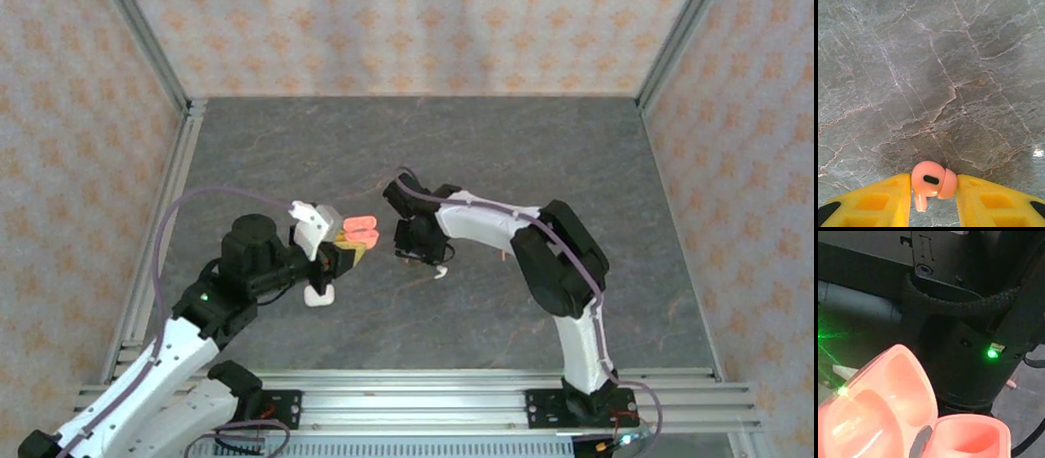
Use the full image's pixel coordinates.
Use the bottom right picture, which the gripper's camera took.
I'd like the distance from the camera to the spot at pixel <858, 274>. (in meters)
0.174 m
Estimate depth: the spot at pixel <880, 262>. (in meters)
0.171 m
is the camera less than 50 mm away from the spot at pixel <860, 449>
No
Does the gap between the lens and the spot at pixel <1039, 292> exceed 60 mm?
Yes
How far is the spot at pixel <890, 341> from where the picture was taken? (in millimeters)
189 mm
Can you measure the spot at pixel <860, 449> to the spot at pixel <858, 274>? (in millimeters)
115 mm
